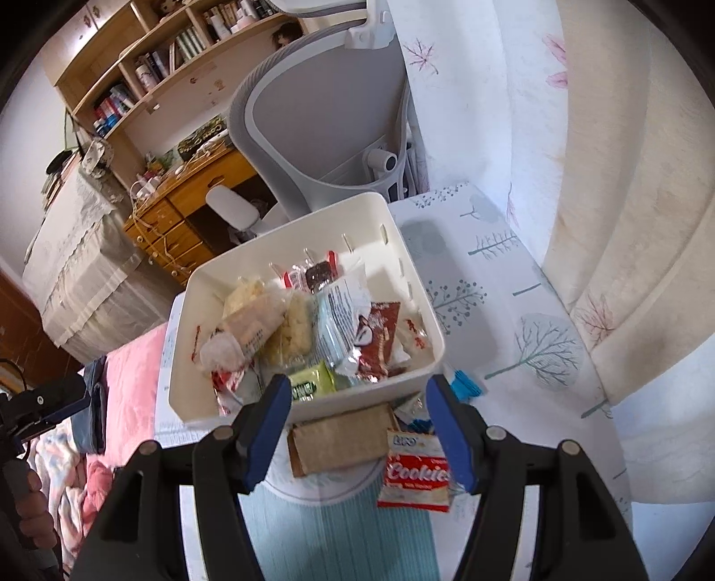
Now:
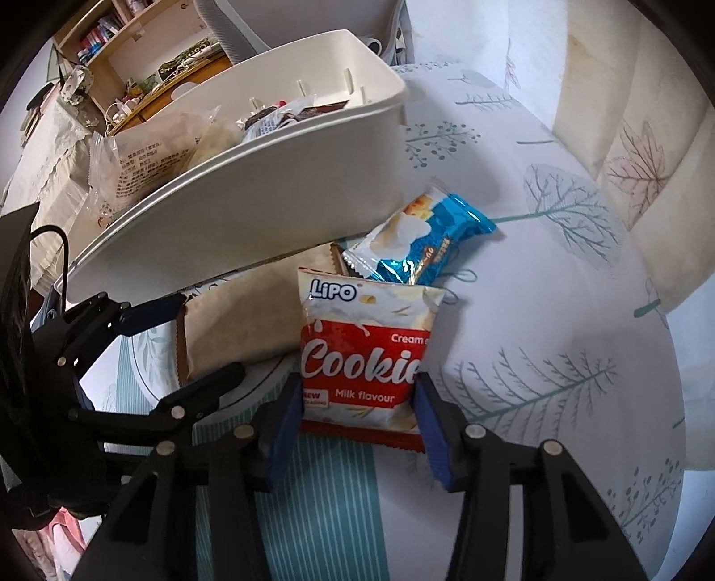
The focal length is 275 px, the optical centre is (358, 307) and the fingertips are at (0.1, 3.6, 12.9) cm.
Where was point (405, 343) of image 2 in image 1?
[437, 463]
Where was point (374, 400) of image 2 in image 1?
[422, 487]
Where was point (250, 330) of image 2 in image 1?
[342, 451]
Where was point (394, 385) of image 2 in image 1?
[432, 481]
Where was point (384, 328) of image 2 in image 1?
[428, 457]
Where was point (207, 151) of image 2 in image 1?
[296, 328]
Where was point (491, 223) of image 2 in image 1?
[483, 387]
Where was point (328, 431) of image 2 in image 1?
[403, 504]
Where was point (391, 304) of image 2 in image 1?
[431, 446]
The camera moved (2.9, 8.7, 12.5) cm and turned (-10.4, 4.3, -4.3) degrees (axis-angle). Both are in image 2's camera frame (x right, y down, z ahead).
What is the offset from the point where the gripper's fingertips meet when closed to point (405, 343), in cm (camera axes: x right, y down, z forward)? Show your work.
Same point in image 1: (437, 463)
Lens distortion: too large to triangulate
Depth by eye ≈ 11.2 cm
Right of the camera = (x - centre x) × depth / focal length = (405 - 358) × 11.2 / 275 = 1.9 cm
Down from the camera = (y - centre y) × depth / focal length = (343 - 307) × 11.2 / 275 = 1.5 cm
From the fingertips = (right, down, depth) - fingertips = (1.9, 1.5, 11.2) - (0.1, 3.6, 12.9) = (1.8, -2.1, -1.7) cm
Between the fingers? no
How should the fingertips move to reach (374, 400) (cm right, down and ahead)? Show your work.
Same point in image 1: (422, 487)
Lens distortion: too large to triangulate
Depth by eye ≈ 11.1 cm
Right of the camera ≈ 0.6 cm
Down from the camera ≈ 3.9 cm
From the fingertips = (right, down, depth) - fingertips = (0.6, 3.9, 11.1) - (0.1, 3.6, 12.9) = (0.5, 0.3, -1.8) cm
Between the fingers? yes
